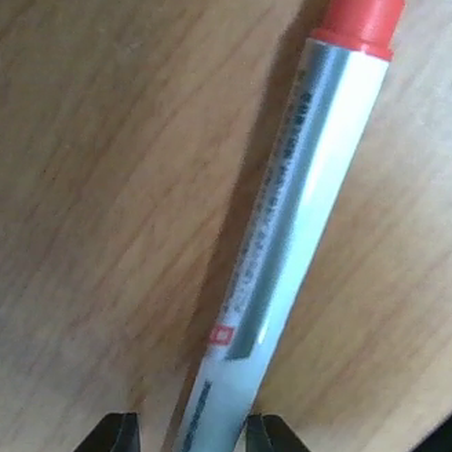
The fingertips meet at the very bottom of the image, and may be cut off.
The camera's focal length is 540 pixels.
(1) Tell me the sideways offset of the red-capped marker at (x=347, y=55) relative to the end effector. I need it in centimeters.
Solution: right by 1.9 centimeters
